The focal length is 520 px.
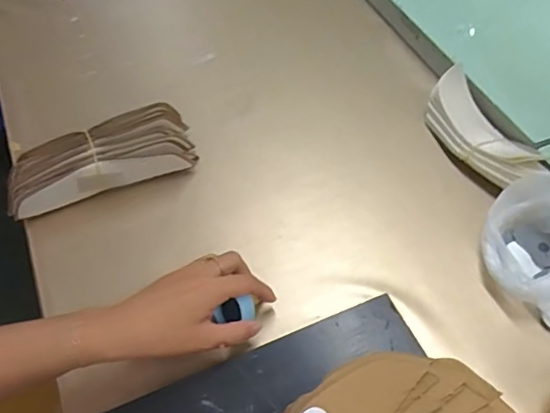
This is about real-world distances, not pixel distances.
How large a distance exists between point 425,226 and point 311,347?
0.206m

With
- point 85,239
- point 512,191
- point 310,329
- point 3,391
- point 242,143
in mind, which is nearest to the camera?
point 3,391

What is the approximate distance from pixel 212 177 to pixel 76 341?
0.264m

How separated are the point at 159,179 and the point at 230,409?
11.08 inches

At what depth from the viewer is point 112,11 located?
2.641 ft

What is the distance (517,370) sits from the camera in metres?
0.448

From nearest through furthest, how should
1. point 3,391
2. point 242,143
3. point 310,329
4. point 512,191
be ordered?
1. point 3,391
2. point 310,329
3. point 512,191
4. point 242,143

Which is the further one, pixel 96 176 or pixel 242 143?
pixel 242 143

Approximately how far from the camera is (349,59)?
2.463 ft

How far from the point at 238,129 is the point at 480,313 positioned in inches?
13.71

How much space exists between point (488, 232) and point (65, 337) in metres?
0.396

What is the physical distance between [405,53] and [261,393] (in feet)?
1.702

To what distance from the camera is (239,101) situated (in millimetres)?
671

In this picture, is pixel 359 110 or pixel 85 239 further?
pixel 359 110

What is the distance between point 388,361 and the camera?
15.21 inches

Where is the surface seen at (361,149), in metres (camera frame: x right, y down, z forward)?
(0.105, -0.068, 0.635)

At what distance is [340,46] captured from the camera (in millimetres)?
783

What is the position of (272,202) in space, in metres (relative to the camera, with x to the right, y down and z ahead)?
(-0.003, -0.004, 0.564)

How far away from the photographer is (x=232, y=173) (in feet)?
1.956

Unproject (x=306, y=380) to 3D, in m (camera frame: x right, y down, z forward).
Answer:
(0.026, 0.145, 0.419)

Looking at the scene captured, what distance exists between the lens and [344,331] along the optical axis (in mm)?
444

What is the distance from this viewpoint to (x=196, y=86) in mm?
678

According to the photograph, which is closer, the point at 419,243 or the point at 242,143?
the point at 419,243
